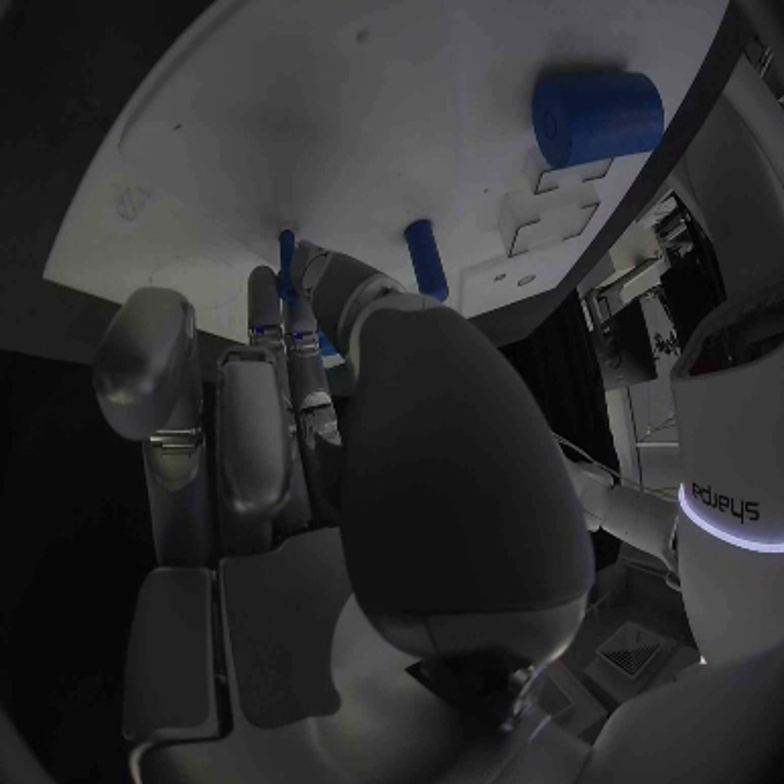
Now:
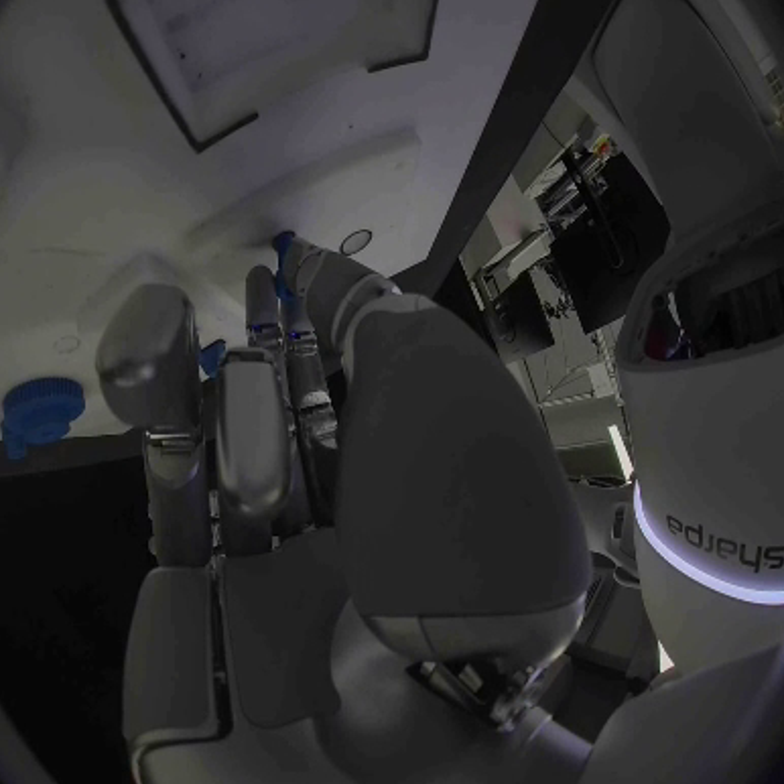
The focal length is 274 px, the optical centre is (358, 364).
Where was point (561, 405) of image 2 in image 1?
[663, 447]
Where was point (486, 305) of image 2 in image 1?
[595, 327]
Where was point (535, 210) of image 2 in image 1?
[650, 237]
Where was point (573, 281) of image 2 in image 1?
[678, 317]
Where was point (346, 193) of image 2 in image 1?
[532, 261]
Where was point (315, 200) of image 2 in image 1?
[520, 263]
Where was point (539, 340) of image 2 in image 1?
[641, 370]
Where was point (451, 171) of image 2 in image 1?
[579, 247]
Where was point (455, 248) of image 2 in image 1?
[575, 282]
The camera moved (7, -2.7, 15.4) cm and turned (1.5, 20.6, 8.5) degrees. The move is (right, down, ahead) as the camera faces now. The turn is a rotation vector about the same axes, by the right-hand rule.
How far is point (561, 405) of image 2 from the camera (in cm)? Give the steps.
Match in image 1: (663, 447)
Lens distortion: too large to triangulate
Estimated depth ≈ 305.6 cm
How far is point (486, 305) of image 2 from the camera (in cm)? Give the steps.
Match in image 1: (595, 327)
Lens distortion: too large to triangulate
Estimated depth ≈ 134.6 cm
